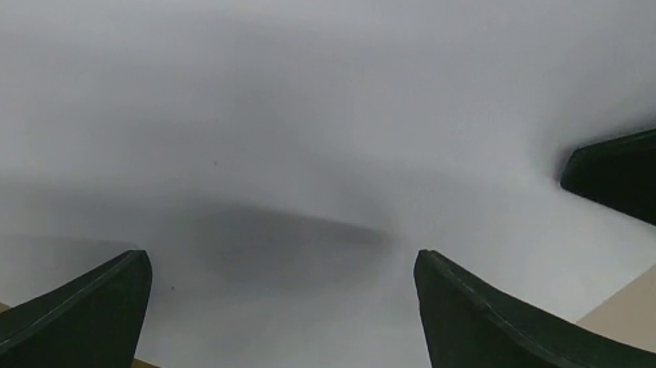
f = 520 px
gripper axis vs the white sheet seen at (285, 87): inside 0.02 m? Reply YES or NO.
NO
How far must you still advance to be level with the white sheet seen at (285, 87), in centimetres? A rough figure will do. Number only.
4
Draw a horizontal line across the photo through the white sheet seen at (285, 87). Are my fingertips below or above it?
below
